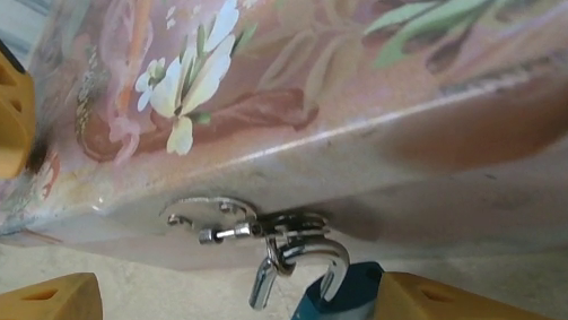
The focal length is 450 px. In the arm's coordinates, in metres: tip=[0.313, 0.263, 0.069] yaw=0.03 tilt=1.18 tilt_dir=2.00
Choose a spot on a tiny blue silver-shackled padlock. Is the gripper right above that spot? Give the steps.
Tiny blue silver-shackled padlock: pixel (334, 308)
Going straight down, the gripper lands at: (316, 311)
Offset right in the image: about 0.003 m
Offset up in the image: about 0.001 m
Image right, in the arm's axes = (cos(yaw), sin(yaw)) = (cos(0.03), sin(0.03)) = (1.000, 0.030)
Image up, in the arm's axes = (-sin(yaw), cos(yaw)) = (-0.030, 1.000)
Move = offset right * image right + offset up * image up = 0.003 * (1.000, 0.030) + 0.001 * (-0.030, 1.000) = (0.003, 0.001) m
Goal = tip + move = (0.313, 0.263) + (0.003, 0.001) = (0.316, 0.264) m
Length of the move = sqrt(0.003^2 + 0.001^2) = 0.003 m
Lined up (within 0.02 m)? 0.003 < 0.02, so yes
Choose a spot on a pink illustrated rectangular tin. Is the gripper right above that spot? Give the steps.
Pink illustrated rectangular tin: pixel (329, 11)
Going straight down, the gripper lands at: (316, 311)
Offset right in the image: about 0.045 m
Offset up in the image: about 0.029 m
Image right, in the arm's axes = (cos(yaw), sin(yaw)) = (cos(0.03), sin(0.03)) = (1.000, 0.030)
Image up, in the arm's axes = (-sin(yaw), cos(yaw)) = (-0.030, 1.000)
Move = offset right * image right + offset up * image up = 0.045 * (1.000, 0.030) + 0.029 * (-0.030, 1.000) = (0.044, 0.030) m
Goal = tip + move = (0.313, 0.263) + (0.044, 0.030) = (0.357, 0.293) m
Length of the move = sqrt(0.044^2 + 0.030^2) = 0.053 m
Lined up (within 0.02 m)? 0.053 >= 0.02, so no
